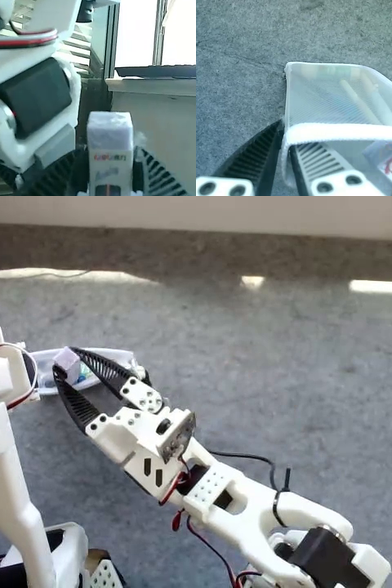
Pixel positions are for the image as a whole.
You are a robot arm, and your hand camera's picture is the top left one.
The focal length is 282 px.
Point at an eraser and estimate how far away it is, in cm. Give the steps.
Location: (109, 179)
Edges: (89, 178), (132, 178)
Size in the image = 132 - 89 = 43 px
Real size ≈ 1.8 cm
Depth = focal length × real size / size in the image = 282 × 1.8 / 43 = 11.8 cm
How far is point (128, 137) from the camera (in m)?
0.115
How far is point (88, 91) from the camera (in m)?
0.812
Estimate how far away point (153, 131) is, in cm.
63.2
